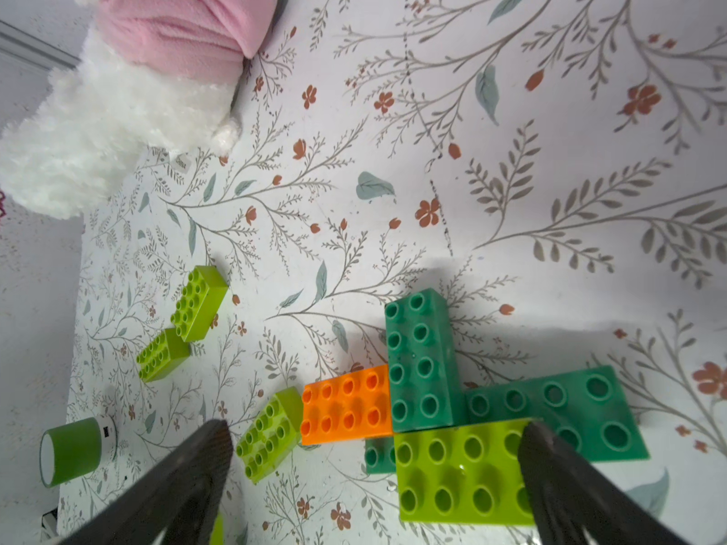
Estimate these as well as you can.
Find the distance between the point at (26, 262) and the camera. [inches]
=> 20.9 in.
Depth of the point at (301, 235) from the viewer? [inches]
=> 9.8 in.
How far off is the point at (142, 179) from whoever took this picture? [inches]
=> 16.4 in.
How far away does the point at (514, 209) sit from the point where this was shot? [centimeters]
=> 16.1 cm.
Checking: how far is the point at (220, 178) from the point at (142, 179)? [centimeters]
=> 18.1 cm.
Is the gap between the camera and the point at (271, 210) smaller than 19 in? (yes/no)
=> Yes.
